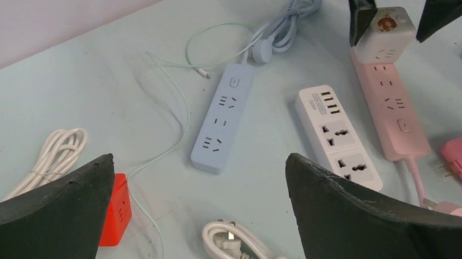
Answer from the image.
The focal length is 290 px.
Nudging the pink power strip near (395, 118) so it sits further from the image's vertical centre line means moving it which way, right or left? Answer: Right.
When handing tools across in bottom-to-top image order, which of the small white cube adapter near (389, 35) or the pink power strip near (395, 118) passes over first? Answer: The pink power strip.
